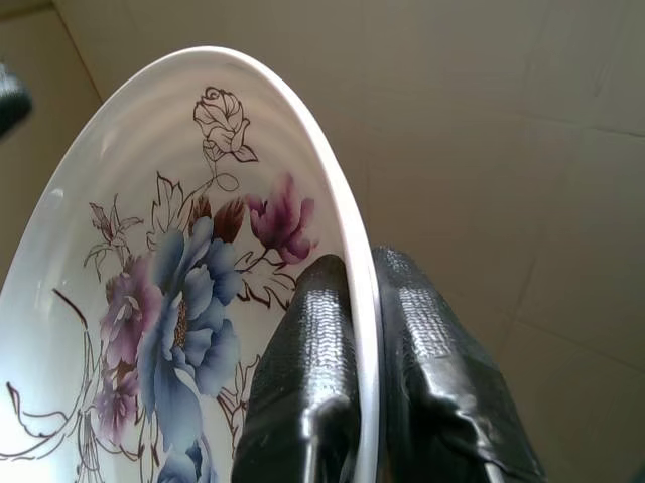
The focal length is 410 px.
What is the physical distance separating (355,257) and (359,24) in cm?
34.3

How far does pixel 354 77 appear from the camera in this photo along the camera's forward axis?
0.40m

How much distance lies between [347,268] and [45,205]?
177 mm

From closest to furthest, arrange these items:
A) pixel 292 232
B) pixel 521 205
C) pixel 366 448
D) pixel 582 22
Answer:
pixel 366 448
pixel 292 232
pixel 582 22
pixel 521 205

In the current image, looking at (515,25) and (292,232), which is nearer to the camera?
(292,232)

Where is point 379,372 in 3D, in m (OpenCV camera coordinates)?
(0.009, 0.022, 0.066)

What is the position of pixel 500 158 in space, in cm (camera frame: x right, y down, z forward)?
(15.1, -6.6, 34.8)

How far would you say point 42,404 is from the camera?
0.565ft

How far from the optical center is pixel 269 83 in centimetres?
11.5

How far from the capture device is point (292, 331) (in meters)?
0.07

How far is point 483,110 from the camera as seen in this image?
1.090 feet

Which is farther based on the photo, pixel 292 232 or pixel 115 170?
pixel 115 170

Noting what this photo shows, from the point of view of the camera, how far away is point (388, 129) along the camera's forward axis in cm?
40.9

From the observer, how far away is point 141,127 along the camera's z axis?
0.17 metres

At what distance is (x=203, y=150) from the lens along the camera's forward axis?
0.511ft

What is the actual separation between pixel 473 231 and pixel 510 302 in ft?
0.31

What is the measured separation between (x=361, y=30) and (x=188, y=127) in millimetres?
263

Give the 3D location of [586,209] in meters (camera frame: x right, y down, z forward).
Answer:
(0.211, -0.020, 0.327)

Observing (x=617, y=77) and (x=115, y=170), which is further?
(x=617, y=77)

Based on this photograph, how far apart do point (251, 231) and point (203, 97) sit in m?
0.05

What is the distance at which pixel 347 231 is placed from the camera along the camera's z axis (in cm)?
7.9

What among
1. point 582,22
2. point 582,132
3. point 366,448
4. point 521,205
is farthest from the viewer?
point 521,205
